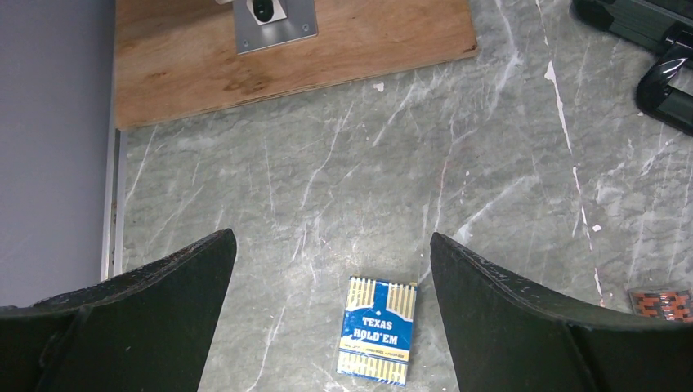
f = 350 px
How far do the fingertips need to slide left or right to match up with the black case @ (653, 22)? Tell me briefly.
Estimate: 28 centimetres right.
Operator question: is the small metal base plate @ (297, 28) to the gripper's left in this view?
Yes
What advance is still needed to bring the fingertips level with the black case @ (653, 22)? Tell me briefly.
I'd say 25 centimetres.
